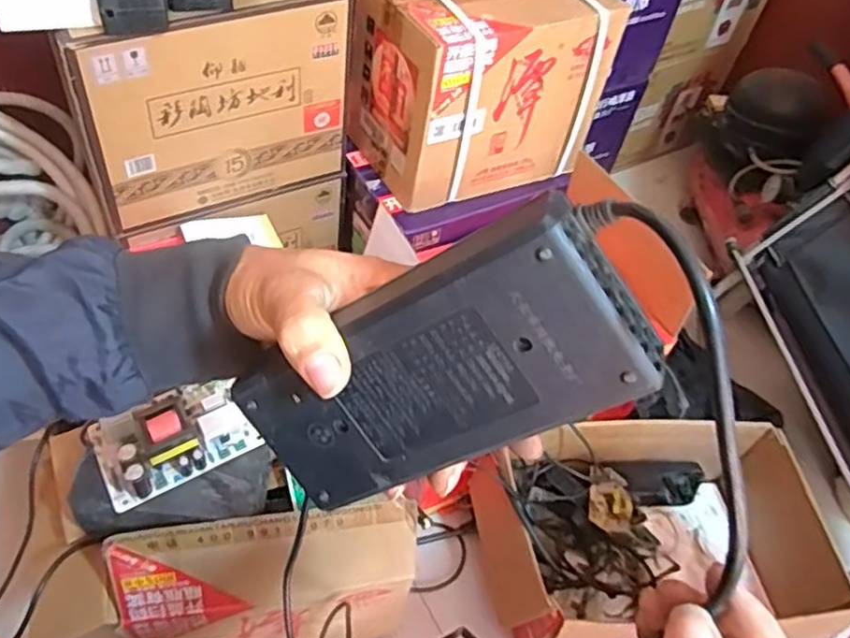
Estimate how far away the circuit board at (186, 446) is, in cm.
72.0
